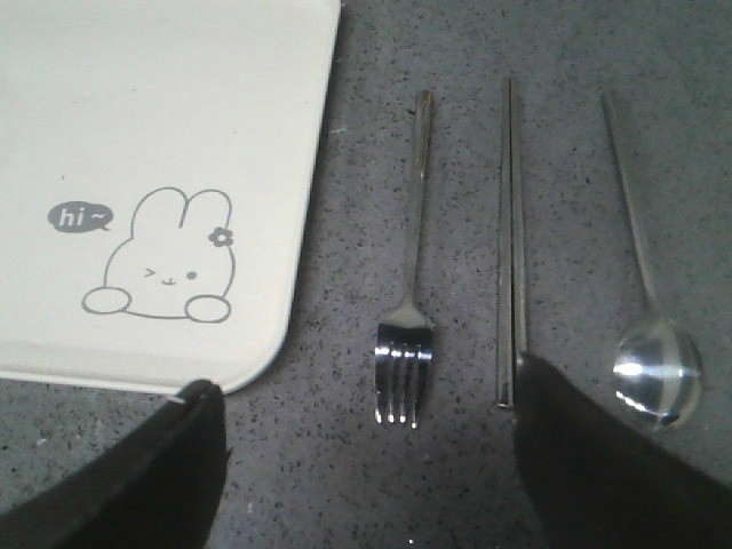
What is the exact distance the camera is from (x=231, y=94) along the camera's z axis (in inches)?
12.48

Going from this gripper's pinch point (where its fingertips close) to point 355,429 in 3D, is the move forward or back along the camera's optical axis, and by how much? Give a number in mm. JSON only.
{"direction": "forward", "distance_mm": 118}

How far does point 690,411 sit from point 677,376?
0.014 m

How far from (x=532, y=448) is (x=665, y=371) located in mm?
168

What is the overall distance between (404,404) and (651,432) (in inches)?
4.00

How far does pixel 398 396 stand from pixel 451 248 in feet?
0.252

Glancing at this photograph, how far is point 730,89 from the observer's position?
319 millimetres

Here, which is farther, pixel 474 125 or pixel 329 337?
pixel 474 125

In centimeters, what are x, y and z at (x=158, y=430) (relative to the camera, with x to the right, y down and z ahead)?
(-3.3, 2.7, 9.1)

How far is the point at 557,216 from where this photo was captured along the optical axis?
281mm

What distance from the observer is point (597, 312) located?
0.845ft

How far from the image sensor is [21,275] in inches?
10.46

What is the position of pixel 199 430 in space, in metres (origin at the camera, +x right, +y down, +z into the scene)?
(-0.029, 0.030, 0.099)

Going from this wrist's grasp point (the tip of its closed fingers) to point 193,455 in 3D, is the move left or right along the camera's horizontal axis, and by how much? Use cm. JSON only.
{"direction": "left", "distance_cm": 3.2}

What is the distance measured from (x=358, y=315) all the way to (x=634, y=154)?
170 mm

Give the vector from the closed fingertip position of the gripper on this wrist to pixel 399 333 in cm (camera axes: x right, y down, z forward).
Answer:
(1.3, 0.0, 13.3)

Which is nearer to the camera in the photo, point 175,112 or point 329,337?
point 329,337

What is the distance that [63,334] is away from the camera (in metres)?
0.253

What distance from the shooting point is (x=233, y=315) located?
0.840 ft

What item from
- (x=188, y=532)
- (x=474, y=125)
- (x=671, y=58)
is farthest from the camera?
(x=671, y=58)

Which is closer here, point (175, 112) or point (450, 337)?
point (450, 337)

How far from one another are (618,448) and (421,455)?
0.157 meters

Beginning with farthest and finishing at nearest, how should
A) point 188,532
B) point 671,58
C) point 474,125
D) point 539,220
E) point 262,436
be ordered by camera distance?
1. point 671,58
2. point 474,125
3. point 539,220
4. point 262,436
5. point 188,532

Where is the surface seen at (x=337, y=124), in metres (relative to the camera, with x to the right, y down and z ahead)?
(-0.014, -0.075, 0.308)

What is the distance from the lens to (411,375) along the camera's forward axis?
242 mm

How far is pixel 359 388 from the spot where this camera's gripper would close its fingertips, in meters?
0.128

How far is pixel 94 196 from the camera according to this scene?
0.938 feet
